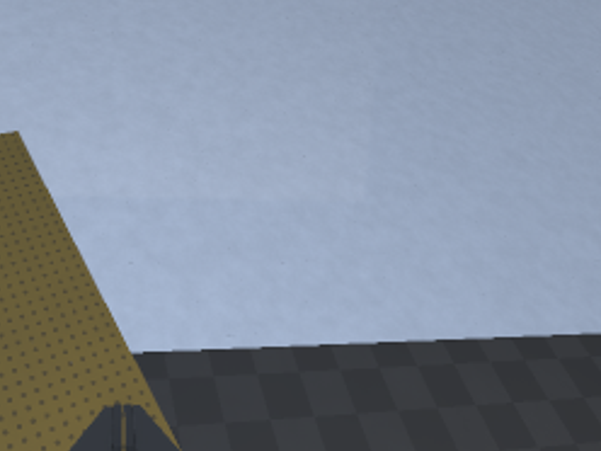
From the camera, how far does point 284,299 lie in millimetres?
1848

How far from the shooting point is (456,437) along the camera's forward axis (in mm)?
587

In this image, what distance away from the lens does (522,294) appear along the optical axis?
2.266m

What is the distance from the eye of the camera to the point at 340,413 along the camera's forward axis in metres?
0.553

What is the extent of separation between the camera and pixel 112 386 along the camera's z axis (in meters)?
0.475

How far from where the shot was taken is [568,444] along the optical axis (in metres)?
0.633

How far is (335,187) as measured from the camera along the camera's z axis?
2.279 meters

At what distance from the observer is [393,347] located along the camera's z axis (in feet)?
2.051

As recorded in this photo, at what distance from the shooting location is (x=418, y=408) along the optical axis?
0.590 m
